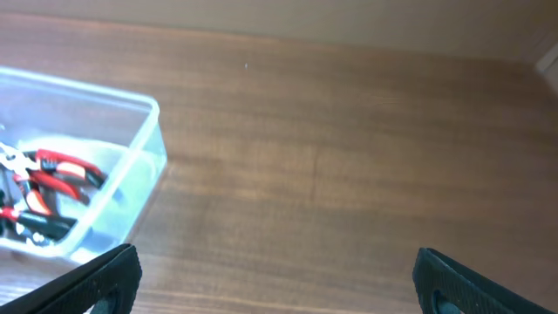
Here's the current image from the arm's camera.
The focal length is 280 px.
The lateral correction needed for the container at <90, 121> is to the left.
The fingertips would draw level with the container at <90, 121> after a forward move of 0.33 meters.
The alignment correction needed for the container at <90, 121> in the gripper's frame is 0.28 meters left and 0.06 meters down.
